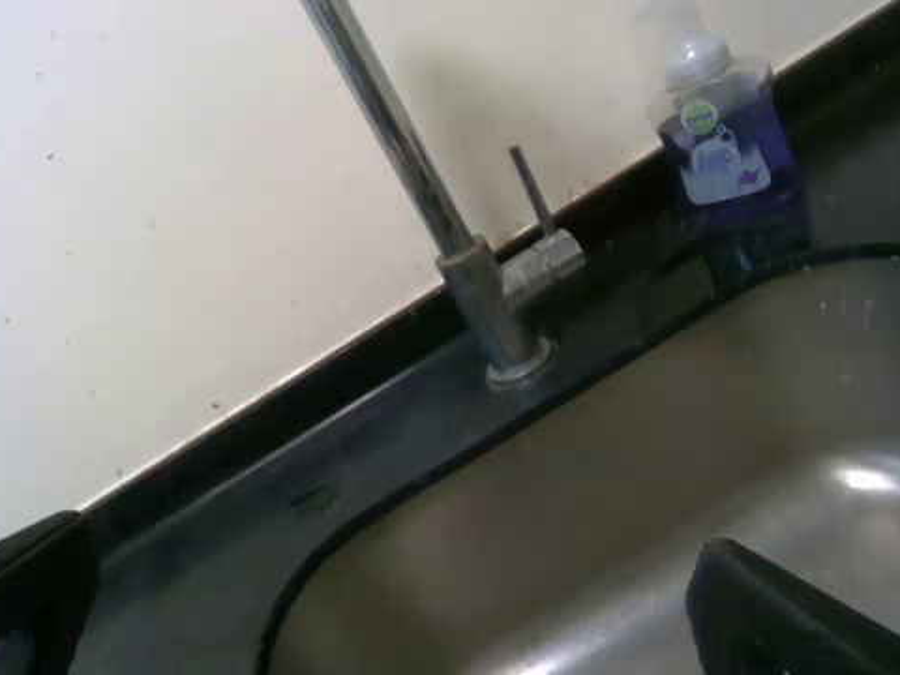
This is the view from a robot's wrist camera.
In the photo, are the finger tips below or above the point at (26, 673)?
above
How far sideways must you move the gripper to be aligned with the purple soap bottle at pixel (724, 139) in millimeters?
221 to the right
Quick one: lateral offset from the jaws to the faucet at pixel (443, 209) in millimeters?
26 to the right
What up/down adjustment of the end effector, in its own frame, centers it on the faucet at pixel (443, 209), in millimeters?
35 down
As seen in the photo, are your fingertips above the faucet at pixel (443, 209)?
no
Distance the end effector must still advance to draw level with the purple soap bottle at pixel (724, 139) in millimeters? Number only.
367
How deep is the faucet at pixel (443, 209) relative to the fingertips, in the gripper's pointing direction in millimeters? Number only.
309
